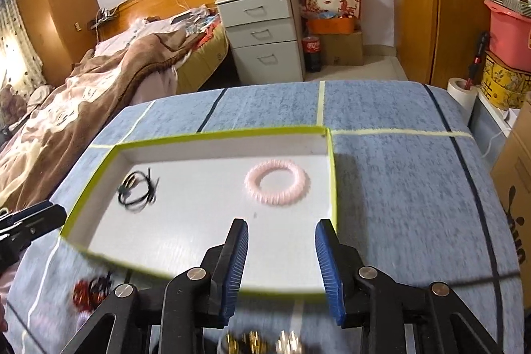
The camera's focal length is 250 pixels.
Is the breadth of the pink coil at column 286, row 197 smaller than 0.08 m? yes
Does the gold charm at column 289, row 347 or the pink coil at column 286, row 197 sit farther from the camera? the pink coil
